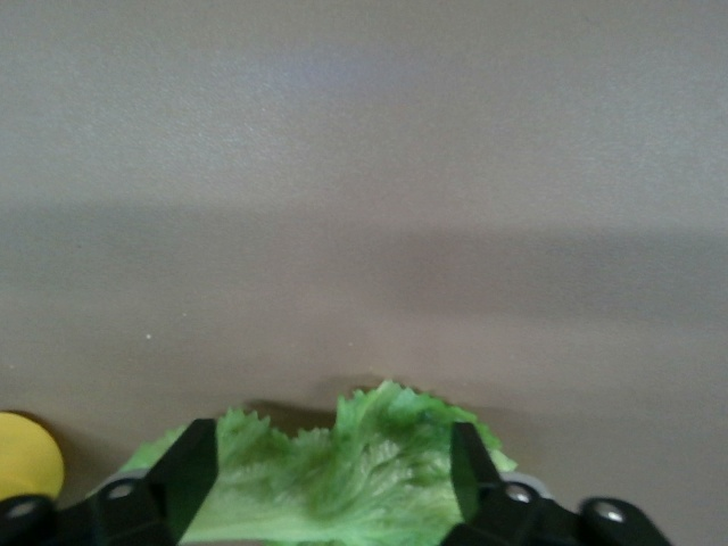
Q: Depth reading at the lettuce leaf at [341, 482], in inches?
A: 5.9
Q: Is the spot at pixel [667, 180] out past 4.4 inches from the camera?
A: Yes.
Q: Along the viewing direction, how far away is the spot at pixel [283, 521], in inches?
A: 5.7
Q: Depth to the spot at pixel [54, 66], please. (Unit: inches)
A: 5.9
